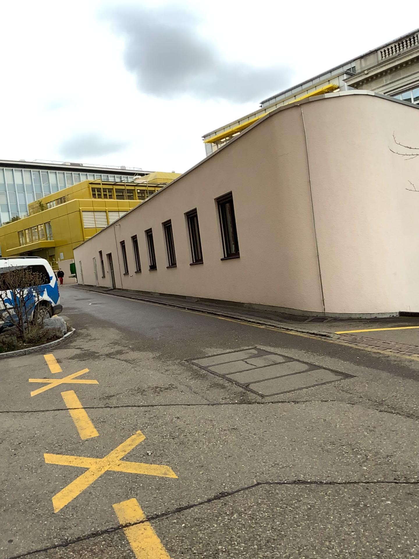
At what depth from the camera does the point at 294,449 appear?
3350 millimetres

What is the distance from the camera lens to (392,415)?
3855 mm

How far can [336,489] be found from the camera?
276 cm

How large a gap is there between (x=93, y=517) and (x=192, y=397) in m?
2.17

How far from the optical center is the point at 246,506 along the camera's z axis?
2662 millimetres

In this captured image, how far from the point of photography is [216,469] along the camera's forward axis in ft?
10.3

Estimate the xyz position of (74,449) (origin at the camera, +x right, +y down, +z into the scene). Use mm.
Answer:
(-1076, 1412, 3713)

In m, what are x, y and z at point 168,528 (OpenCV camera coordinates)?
(-0.22, 1.38, 2.51)

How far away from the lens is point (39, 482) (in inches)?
126

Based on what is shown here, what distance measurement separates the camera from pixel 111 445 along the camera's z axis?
3.75m

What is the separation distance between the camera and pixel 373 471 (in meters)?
2.94

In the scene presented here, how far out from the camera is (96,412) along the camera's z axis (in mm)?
4465

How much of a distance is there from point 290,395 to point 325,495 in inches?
75.0

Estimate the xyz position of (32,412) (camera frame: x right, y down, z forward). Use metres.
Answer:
(-1.76, 1.39, 4.64)
